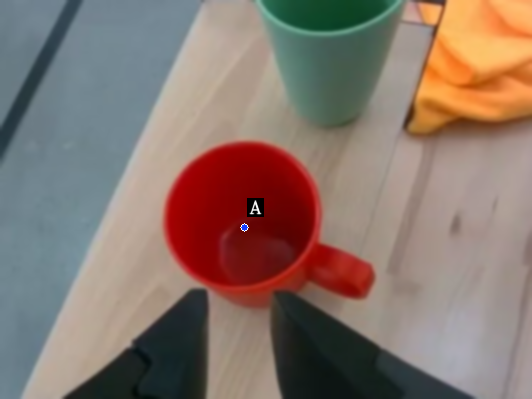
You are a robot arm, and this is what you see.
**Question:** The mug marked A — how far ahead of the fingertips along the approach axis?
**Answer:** Something like 8.7 inches.

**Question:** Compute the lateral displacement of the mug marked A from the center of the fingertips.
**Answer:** Just about 0.9 inches right.

